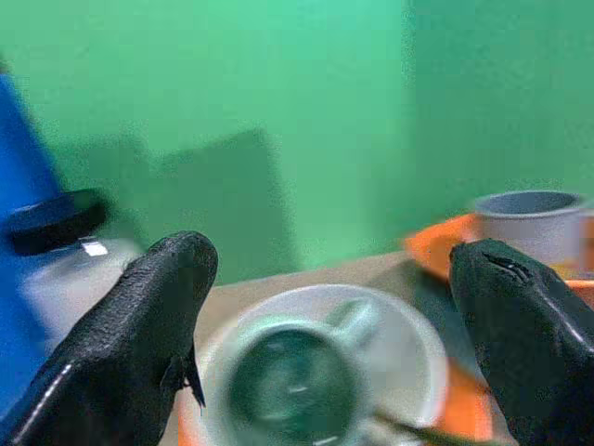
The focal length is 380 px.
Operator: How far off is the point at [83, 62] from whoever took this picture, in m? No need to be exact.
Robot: 0.36 m
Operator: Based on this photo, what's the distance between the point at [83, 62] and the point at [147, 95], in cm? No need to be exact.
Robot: 6 cm
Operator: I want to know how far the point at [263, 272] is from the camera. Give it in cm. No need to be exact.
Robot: 47 cm
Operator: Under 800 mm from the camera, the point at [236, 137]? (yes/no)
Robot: yes
